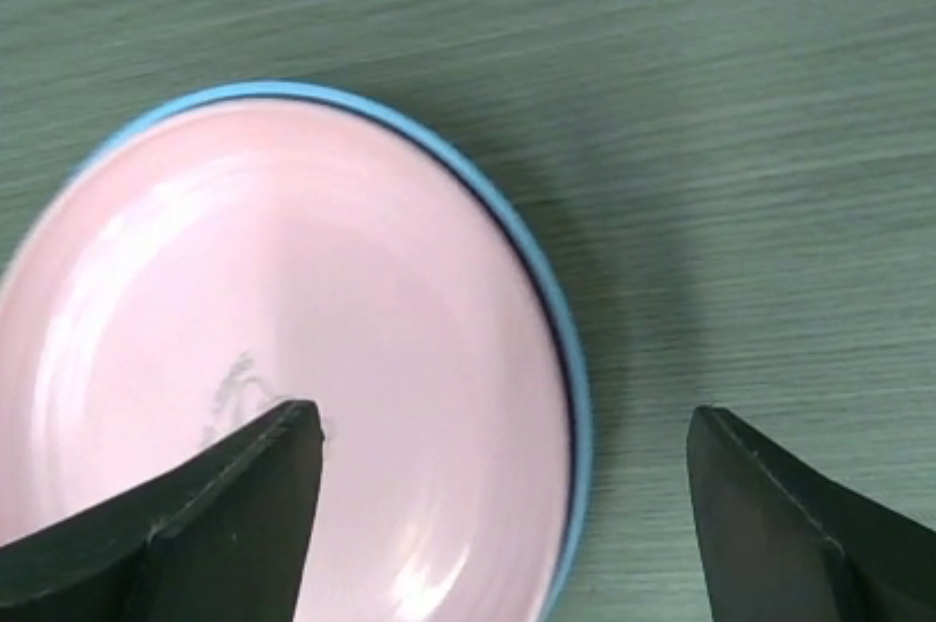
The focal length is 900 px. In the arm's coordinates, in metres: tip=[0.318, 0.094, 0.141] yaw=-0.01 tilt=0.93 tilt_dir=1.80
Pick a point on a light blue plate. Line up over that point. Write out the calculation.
Light blue plate: pixel (580, 424)
Where the gripper would land: (629, 383)
Offset right in the picture ≈ -0.005 m
Offset up in the picture ≈ -0.008 m
Picture right, in the arm's axes = (cos(yaw), sin(yaw)) = (cos(-0.01), sin(-0.01)) = (1.000, -0.010)
Picture up, in the arm's axes = (-sin(yaw), cos(yaw)) = (0.010, 1.000)
Move = offset right × picture right + offset up × picture up = -0.005 × (1.000, -0.010) + (-0.008) × (0.010, 1.000) = (-0.005, -0.008) m
Goal = tip + move = (0.318, 0.094) + (-0.005, -0.008) = (0.313, 0.086) m
Length of the move = √((-0.005)² + (-0.008)²) = 0.009 m
Lined up already (within 0.02 m)? 0.009 < 0.02, so yes
